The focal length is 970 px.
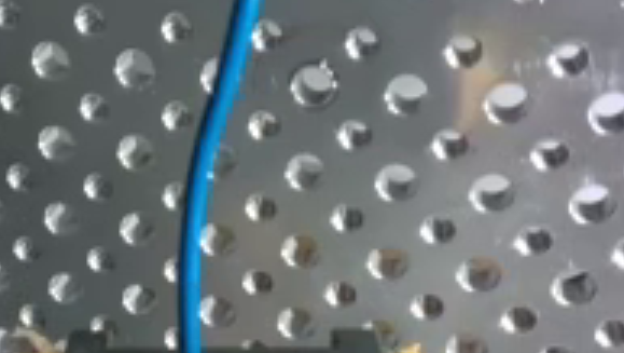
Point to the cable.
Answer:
[195,257]

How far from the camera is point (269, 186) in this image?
0.222 meters

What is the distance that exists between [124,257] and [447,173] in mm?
81

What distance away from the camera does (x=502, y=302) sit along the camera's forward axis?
22.4 centimetres

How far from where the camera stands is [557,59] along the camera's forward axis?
201 millimetres

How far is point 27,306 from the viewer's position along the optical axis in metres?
0.247

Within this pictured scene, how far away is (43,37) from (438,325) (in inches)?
4.40

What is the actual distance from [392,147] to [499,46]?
0.030m

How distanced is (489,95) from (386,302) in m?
0.054

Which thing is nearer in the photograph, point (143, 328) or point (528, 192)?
point (528, 192)

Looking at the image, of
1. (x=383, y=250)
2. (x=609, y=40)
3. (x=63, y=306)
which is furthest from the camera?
(x=63, y=306)

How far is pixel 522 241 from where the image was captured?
21.8cm

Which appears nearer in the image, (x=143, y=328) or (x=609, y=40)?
(x=609, y=40)

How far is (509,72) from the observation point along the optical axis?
0.668ft

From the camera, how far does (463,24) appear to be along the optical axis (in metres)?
0.201

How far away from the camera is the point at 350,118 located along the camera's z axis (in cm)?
21.2

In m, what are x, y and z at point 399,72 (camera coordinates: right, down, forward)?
(0.018, -0.021, 0.207)

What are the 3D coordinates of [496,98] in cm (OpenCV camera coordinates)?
(3.7, -1.6, 20.6)
